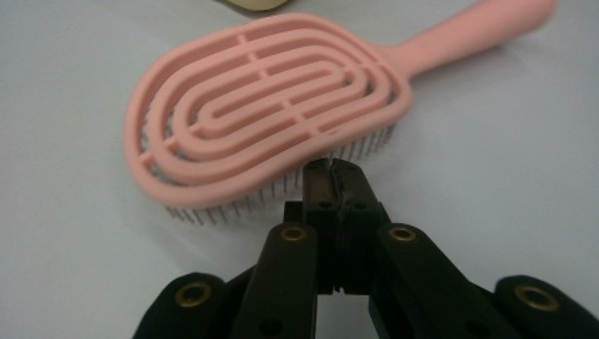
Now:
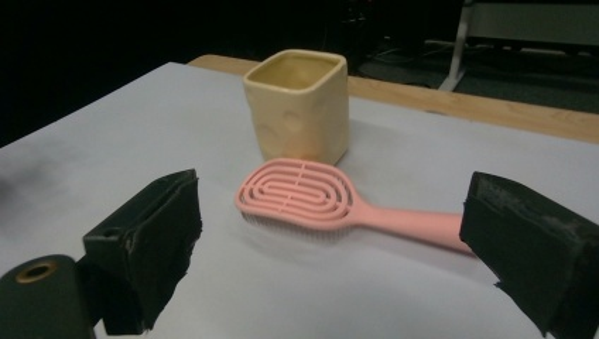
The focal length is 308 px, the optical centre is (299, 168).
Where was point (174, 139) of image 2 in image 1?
out of view
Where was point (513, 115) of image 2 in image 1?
out of view
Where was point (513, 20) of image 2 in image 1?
out of view
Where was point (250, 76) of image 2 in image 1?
out of view
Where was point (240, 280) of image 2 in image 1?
[89, 166]
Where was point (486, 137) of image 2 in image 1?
out of view
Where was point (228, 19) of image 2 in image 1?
out of view
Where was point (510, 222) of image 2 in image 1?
on the gripper
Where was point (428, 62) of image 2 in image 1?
out of view
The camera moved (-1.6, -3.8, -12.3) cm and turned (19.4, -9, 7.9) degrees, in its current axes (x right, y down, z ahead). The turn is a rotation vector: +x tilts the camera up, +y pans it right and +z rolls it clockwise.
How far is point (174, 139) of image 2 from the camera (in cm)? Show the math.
Match in image 1: out of view, so can't triangulate
Depth ~ 43.2 cm
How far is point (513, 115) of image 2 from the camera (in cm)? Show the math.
Match in image 1: out of view, so can't triangulate
Depth ~ 40.6 cm
